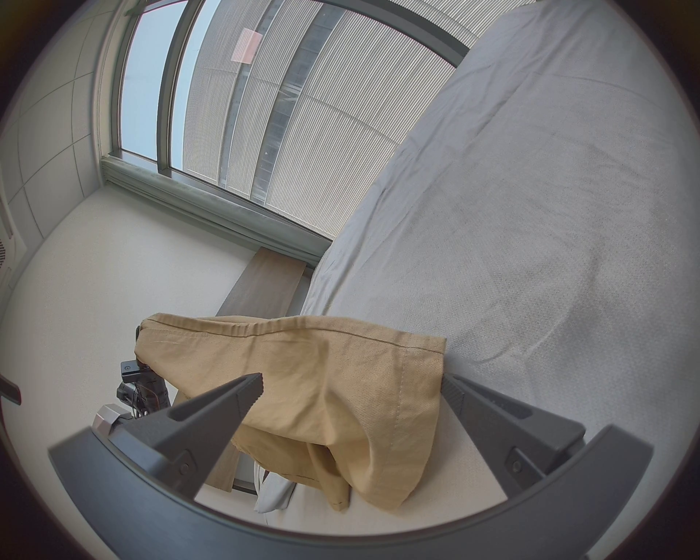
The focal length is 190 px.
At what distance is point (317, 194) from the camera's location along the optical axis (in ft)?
3.901

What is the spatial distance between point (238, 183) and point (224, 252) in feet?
1.754

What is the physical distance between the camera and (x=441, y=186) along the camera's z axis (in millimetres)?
281

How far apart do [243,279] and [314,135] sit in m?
1.002

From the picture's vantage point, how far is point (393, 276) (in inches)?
12.44

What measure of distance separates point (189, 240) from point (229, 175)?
582 mm

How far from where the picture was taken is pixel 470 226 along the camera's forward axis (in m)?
0.191

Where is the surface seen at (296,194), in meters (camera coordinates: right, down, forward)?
(-0.360, -0.585, 1.204)

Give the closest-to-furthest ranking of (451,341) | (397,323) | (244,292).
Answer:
(451,341), (397,323), (244,292)

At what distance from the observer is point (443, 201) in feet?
0.854

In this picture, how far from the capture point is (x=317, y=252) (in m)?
1.367

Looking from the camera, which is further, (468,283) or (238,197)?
(238,197)

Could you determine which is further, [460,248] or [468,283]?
[460,248]

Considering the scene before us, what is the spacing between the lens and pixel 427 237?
0.875 ft

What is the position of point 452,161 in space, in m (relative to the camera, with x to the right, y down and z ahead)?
(0.181, -0.209, 0.274)

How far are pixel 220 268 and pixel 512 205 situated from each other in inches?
59.99

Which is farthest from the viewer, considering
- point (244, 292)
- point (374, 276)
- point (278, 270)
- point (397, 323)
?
point (278, 270)

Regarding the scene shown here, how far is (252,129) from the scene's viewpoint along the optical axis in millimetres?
899

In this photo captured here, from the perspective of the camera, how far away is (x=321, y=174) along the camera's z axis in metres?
1.081

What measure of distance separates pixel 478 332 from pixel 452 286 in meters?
0.062

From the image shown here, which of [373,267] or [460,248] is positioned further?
[373,267]

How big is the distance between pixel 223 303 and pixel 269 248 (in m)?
0.536

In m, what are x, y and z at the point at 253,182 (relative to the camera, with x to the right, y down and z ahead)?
(-0.687, -0.701, 1.169)
